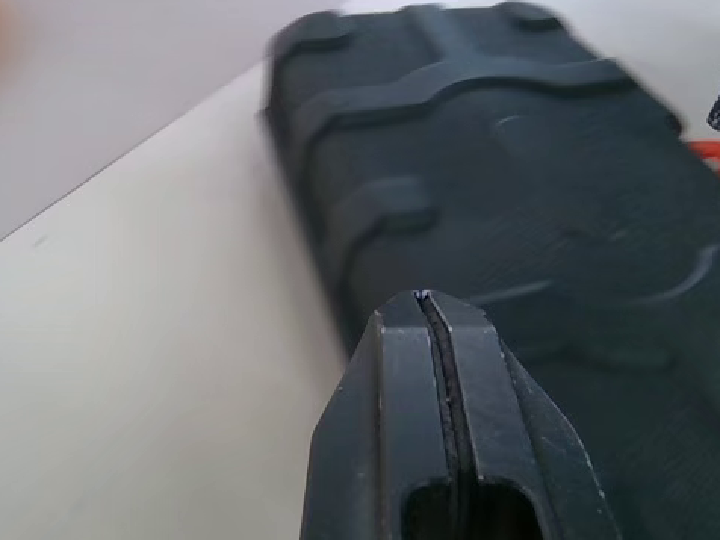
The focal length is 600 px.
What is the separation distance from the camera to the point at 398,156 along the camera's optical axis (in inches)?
7.63

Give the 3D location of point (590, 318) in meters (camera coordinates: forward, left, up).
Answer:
(0.153, -0.060, -0.013)

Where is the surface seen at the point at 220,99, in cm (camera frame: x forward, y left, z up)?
(29.8, 6.9, 8.5)

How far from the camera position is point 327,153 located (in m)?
0.201

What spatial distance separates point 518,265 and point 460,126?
0.211 ft

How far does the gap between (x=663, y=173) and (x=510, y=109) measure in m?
0.056

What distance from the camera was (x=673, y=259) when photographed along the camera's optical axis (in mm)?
168

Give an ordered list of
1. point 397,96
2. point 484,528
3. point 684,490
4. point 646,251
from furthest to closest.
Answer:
point 397,96, point 646,251, point 684,490, point 484,528

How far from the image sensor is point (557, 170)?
0.630ft

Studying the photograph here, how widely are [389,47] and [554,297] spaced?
0.432 ft

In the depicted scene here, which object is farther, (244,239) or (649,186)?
(244,239)

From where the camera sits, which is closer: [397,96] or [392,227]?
[392,227]

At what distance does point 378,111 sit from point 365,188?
1.52 inches

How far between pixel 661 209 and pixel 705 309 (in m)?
0.038

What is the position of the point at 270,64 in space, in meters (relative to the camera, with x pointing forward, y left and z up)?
(0.245, 0.036, 0.084)

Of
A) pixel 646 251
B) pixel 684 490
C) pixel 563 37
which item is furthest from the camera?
pixel 563 37

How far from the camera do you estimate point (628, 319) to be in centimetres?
15.3

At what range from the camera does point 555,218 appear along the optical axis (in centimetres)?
17.6

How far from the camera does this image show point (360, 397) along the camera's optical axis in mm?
66

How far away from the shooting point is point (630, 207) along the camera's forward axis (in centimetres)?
18.1

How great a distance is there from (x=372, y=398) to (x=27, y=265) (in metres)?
0.198

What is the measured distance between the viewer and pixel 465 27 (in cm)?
25.4

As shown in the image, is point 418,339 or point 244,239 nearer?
point 418,339
